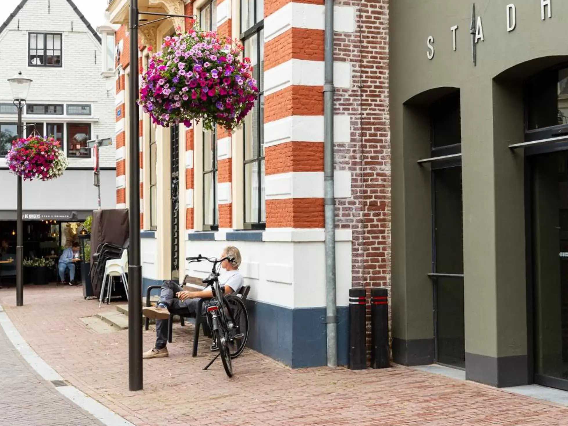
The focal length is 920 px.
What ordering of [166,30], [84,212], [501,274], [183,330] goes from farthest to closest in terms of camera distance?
1. [84,212]
2. [166,30]
3. [183,330]
4. [501,274]

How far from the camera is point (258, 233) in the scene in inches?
457

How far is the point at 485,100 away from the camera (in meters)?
9.16

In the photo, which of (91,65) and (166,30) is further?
(91,65)

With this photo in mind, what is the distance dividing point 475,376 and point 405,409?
1619 millimetres

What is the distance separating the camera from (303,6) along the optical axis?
10674 millimetres

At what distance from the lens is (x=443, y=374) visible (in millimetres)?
9972

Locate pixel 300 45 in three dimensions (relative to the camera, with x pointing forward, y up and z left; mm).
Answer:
(10670, 1956, -196)

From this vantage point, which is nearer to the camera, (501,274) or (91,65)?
(501,274)

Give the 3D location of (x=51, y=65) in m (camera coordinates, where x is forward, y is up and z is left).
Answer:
(31.07, 4.99, 7.83)

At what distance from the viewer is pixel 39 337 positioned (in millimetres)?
14520

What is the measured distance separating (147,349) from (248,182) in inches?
105

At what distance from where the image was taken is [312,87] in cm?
1071

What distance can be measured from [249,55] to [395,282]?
4.04 metres

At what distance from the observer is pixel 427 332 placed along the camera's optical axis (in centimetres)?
1073

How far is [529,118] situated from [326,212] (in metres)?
2.63

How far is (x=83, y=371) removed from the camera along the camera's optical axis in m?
10.8

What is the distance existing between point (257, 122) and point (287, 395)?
4698 millimetres

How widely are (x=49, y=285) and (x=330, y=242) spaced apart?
2065 centimetres

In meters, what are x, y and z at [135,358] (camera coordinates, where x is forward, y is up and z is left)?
(9.31, -1.46, 1.50)

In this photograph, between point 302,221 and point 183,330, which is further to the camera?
point 183,330

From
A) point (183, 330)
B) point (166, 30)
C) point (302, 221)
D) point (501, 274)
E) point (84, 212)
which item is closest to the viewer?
point (501, 274)

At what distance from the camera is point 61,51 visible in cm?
3113
